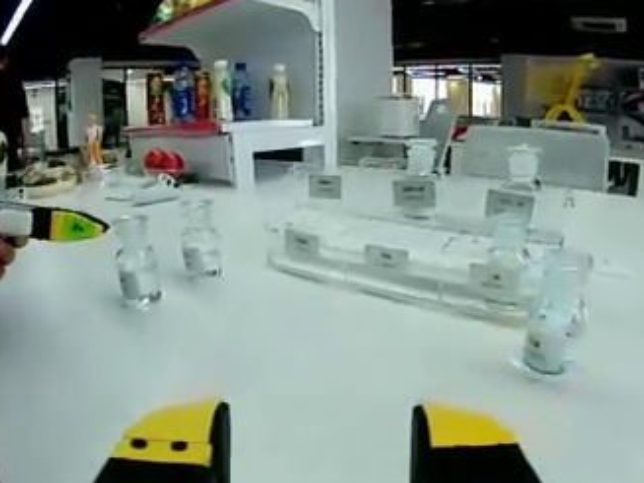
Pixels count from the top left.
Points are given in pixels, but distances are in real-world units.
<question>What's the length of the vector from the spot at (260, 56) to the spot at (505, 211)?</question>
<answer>1159 mm</answer>
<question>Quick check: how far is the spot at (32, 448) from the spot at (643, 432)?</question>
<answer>389 mm</answer>
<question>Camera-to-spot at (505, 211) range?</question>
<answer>382 mm</answer>
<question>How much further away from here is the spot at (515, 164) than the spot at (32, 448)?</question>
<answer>187 mm</answer>
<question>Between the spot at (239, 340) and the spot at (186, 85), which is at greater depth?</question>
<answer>the spot at (186, 85)</answer>
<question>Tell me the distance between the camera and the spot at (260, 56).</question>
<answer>1296 mm</answer>
